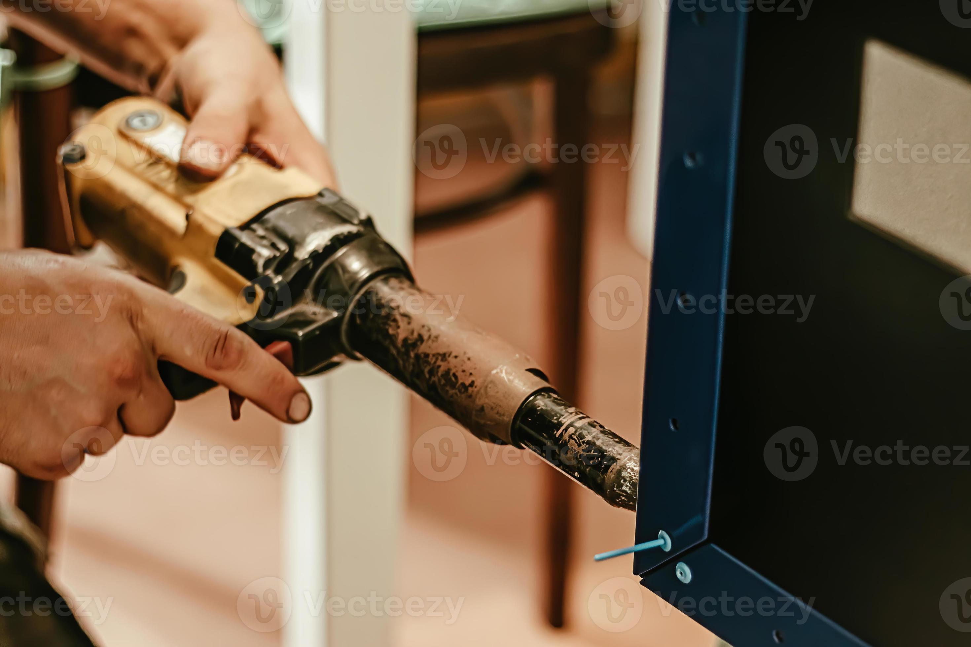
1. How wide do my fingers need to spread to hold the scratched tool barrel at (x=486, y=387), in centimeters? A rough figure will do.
Approximately 4 cm.
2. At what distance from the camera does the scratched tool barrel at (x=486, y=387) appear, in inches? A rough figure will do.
Approximately 24 in.
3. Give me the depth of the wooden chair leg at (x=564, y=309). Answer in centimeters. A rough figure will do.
Approximately 117 cm.
